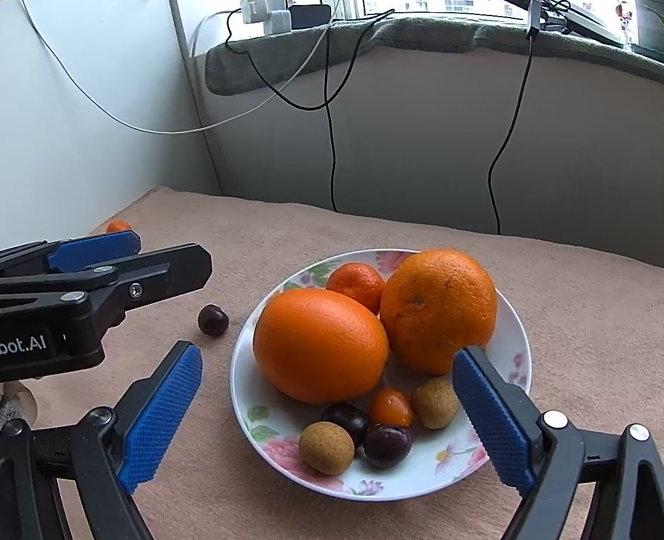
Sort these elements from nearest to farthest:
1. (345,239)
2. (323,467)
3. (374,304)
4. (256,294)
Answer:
(323,467)
(374,304)
(256,294)
(345,239)

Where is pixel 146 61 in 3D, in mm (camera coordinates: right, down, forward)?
(-292, -327, 405)

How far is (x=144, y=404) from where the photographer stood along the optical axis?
0.244 feet

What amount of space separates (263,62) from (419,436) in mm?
486

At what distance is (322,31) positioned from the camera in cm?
36.5

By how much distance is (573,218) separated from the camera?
0.37m

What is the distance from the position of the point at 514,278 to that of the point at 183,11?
0.62 meters

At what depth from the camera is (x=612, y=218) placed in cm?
33.9

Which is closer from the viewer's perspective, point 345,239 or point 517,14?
point 345,239

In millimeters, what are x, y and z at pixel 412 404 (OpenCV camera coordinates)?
(44, 74, 174)

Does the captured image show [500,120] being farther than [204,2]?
No

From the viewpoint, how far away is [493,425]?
0.258 feet

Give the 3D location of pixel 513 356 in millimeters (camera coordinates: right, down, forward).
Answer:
(107, 51, 176)

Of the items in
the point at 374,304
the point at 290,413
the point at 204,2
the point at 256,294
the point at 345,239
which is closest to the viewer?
the point at 290,413

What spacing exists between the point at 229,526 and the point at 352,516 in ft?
0.22

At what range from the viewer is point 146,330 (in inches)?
10.53

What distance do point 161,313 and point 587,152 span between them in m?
0.50

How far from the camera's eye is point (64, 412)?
7.83 inches

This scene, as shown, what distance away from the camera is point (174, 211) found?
0.42 m

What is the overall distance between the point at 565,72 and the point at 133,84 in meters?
0.59

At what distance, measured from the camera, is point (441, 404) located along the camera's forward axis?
164 millimetres

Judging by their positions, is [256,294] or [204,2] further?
[204,2]

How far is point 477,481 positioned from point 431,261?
128mm
